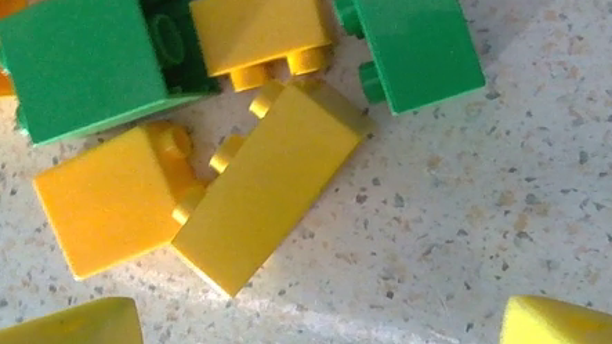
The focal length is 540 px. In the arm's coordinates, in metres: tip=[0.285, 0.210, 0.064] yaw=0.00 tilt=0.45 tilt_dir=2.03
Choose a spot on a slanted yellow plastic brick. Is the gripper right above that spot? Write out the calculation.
Slanted yellow plastic brick: pixel (270, 187)
Going straight down, the gripper lands at: (360, 239)
Offset right in the picture ≈ -0.015 m
Offset up in the picture ≈ 0.019 m
Picture right, in the arm's axes = (cos(yaw), sin(yaw)) = (cos(0.00), sin(0.00)) = (1.000, 0.000)
Picture up, in the arm's axes = (-sin(yaw), cos(yaw)) = (0.000, 1.000)
Move = offset right * picture right + offset up * picture up = -0.015 * (1.000, 0.000) + 0.019 * (0.000, 1.000) = (-0.015, 0.019) m
Target = tip + move = (0.285, 0.210) + (-0.015, 0.019) = (0.270, 0.229) m
Distance to move = sqrt((-0.015)^2 + 0.019^2) = 0.024 m
Lined up (within 0.02 m)? 0.024 >= 0.02, so no
